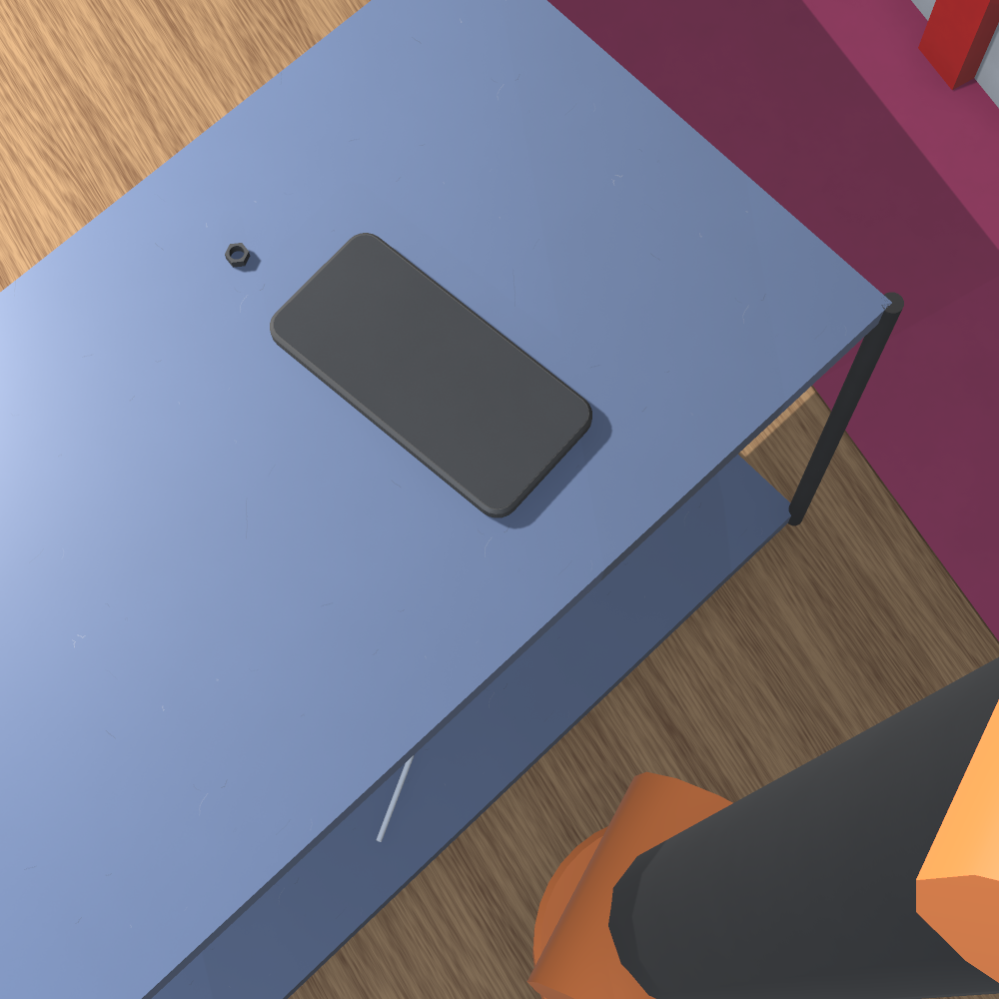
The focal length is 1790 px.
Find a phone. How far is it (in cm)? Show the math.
Location: (432, 374)
Edge pixels: (312, 275), (550, 470)
Span in the image = √((550 − 312)² + (470 − 275)²) = 308 px
True span ≈ 14.2 cm
Depth = focal length × true span ÷ span in the image = 1790 × 14.2 ÷ 308 = 82.5 cm
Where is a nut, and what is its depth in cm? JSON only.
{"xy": [234, 249], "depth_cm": 82.2}
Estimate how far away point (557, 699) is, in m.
1.04
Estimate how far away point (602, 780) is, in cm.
103.5
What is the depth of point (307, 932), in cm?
99.1
